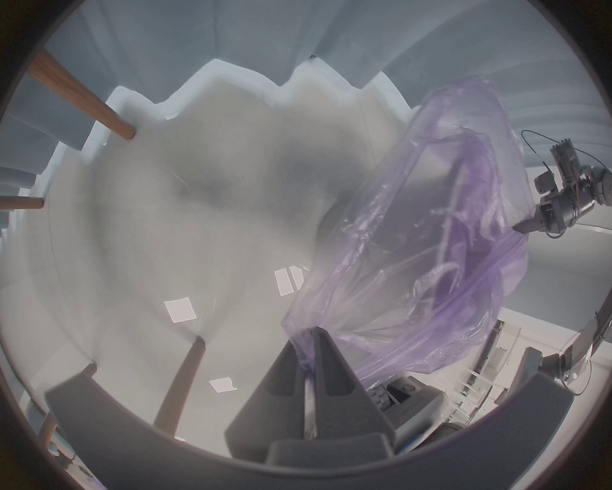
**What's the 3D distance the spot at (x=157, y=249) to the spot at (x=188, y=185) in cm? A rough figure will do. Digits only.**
12

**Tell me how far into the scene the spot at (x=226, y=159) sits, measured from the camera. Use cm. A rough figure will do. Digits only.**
24

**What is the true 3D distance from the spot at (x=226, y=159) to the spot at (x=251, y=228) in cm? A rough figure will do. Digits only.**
13

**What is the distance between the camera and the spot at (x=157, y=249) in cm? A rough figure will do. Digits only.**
22

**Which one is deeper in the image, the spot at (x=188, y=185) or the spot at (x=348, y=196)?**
spot at (x=348, y=196)

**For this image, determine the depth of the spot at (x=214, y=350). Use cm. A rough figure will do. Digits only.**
27

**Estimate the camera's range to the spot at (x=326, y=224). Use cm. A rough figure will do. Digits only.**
32

